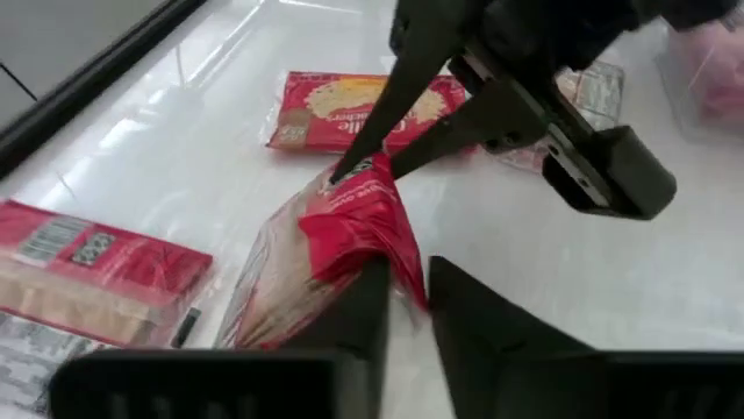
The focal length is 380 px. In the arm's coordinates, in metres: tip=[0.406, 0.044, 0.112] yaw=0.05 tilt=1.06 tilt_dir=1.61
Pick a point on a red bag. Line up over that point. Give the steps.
Red bag: pixel (340, 225)
Where the gripper would land: (409, 279)
Offset right in the picture ~ -0.022 m
Offset up in the picture ~ 0.021 m
Picture right, in the arm's axes = (cos(yaw), sin(yaw)) = (cos(0.05), sin(0.05)) = (0.999, 0.050)
Picture up, in the arm's axes = (-sin(yaw), cos(yaw)) = (-0.050, 0.999)
Move = offset right * picture right + offset up * picture up = -0.022 * (0.999, 0.050) + 0.021 * (-0.050, 0.999) = (-0.023, 0.020) m
Goal = tip + move = (0.406, 0.044) + (-0.023, 0.020) = (0.383, 0.064) m
Distance to move = sqrt((-0.023)**2 + 0.020**2) = 0.030 m
Lined up before the move (within 0.02 m)? 0.030 >= 0.02, so no
